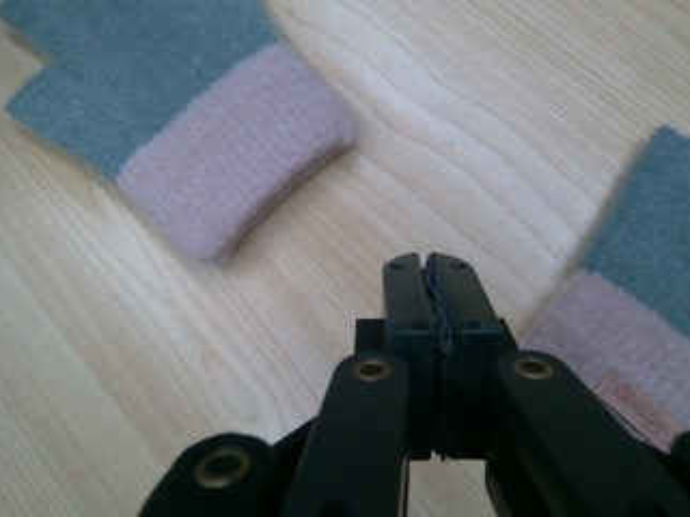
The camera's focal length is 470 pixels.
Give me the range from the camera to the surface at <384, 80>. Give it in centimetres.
Somewhere near 18.9 cm.
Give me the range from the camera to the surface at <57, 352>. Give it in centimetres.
Somewhere near 18.4 cm.
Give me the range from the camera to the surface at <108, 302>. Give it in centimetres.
Somewhere near 18.5 cm.
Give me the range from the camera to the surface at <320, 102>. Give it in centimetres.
Somewhere near 18.6 cm.
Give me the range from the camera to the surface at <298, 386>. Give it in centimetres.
Somewhere near 16.7 cm.
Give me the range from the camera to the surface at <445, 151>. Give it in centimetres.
Somewhere near 17.9 cm.
